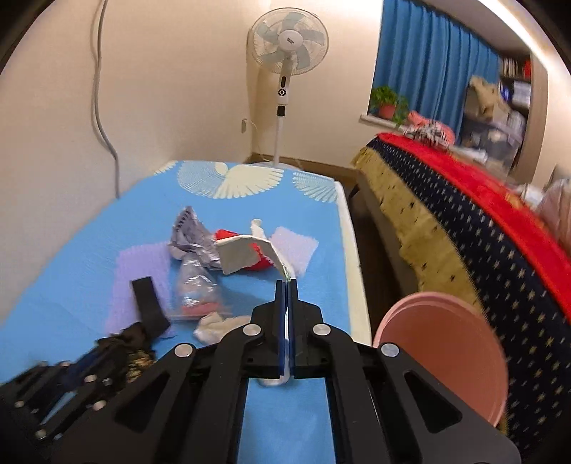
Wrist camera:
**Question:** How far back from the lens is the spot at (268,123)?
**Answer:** Close to 54.6 inches.

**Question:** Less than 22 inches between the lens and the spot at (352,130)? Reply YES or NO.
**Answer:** NO

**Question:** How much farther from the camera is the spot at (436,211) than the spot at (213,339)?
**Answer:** The spot at (436,211) is 9.5 inches farther back.

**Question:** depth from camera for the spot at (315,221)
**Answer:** Roughly 14.4 inches.

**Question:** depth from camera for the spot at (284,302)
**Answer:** Roughly 4.0 inches from the viewpoint.

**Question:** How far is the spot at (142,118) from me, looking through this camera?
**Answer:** Somewhere near 14.6 inches.

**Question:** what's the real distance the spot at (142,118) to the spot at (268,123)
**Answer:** Around 45.5 inches, point to point.

